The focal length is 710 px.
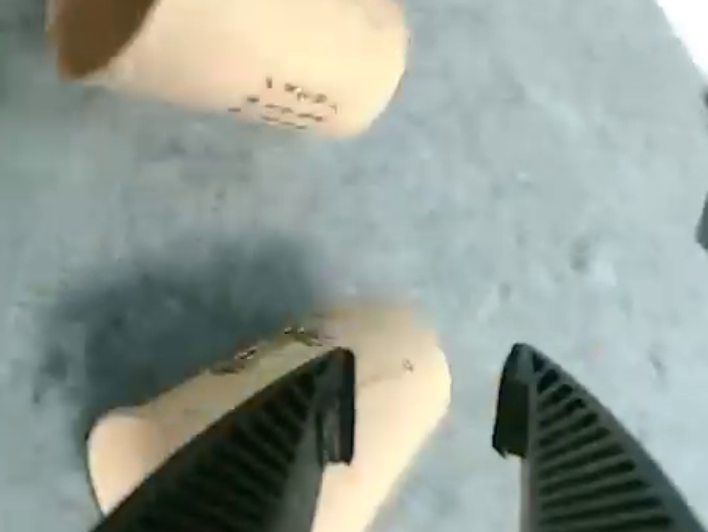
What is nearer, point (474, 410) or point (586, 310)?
point (474, 410)

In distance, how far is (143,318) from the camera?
0.733 feet

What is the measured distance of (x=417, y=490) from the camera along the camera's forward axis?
29.1 centimetres

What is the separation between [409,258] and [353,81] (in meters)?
0.101

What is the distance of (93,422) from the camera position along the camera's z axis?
21.1 centimetres

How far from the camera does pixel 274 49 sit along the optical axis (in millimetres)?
191

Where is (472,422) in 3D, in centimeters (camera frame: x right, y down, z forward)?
(5.3, 7.0, 31.6)

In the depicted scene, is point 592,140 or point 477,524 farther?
point 592,140

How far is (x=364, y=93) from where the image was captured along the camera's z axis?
22.6 centimetres

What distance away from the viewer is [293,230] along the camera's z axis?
0.862ft

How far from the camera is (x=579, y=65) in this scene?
1.352ft

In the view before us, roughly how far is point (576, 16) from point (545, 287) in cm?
17.5

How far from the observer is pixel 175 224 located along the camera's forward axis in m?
0.233

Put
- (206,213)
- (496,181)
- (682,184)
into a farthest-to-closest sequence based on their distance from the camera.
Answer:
(682,184), (496,181), (206,213)

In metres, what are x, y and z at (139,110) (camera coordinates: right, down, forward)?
(-0.068, -0.049, 0.229)

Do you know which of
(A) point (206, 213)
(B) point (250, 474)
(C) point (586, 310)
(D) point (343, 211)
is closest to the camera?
(B) point (250, 474)

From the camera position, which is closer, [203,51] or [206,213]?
[203,51]

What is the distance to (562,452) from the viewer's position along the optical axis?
0.099 meters

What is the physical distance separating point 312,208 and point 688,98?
366 millimetres

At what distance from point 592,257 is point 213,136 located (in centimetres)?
24.1

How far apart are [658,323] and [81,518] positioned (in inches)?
14.05

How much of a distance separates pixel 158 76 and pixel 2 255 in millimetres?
67

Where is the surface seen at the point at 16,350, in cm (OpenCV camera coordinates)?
(-9.0, 2.2, 20.0)
